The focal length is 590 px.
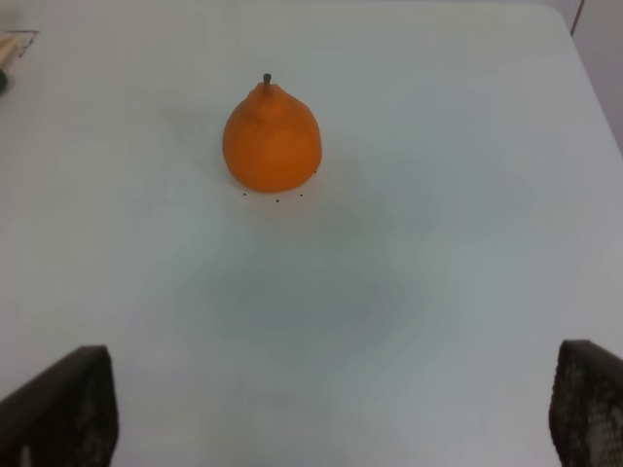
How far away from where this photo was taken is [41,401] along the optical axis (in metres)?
0.090

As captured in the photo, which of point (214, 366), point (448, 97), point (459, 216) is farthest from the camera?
point (448, 97)

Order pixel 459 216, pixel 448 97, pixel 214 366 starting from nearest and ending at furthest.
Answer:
pixel 214 366
pixel 459 216
pixel 448 97

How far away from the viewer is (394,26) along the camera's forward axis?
663 millimetres

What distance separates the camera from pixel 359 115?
559 millimetres

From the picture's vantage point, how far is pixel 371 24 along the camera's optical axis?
2.177ft

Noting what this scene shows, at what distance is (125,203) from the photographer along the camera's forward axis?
47.2cm

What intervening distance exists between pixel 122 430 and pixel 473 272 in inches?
10.41

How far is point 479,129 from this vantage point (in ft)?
1.816

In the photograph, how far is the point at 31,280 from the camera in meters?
0.421

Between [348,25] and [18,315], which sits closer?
[18,315]

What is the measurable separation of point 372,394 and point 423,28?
0.445 m

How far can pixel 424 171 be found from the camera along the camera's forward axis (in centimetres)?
51.3

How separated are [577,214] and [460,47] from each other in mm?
247

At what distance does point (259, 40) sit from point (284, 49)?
1.21 inches

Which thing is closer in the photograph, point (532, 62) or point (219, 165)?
point (219, 165)

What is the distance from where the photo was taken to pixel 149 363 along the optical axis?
0.384 m

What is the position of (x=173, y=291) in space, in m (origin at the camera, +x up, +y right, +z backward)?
(-0.040, -0.099, -0.420)

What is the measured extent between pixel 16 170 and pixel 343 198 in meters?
0.268

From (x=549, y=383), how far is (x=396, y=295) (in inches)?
4.49

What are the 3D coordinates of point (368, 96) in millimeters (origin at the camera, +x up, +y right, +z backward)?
(134, 53, -578)

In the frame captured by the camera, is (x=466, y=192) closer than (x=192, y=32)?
Yes

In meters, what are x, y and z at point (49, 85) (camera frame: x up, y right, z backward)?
(0.141, -0.249, -0.564)
